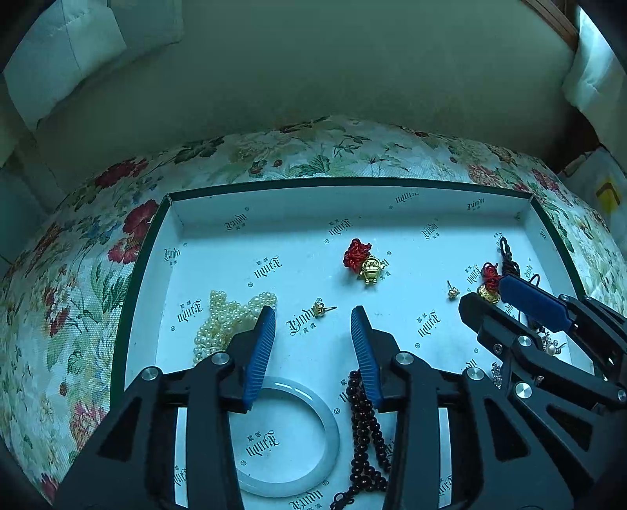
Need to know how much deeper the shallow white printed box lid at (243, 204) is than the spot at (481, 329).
approximately 74 mm
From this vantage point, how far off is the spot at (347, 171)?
approximately 216 mm
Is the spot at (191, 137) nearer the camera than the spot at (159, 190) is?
no
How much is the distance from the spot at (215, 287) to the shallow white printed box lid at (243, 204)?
approximately 60 mm
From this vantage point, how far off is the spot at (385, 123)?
approximately 298 mm
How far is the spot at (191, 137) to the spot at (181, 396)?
approximately 360 mm
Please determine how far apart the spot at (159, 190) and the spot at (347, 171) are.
approximately 212 mm
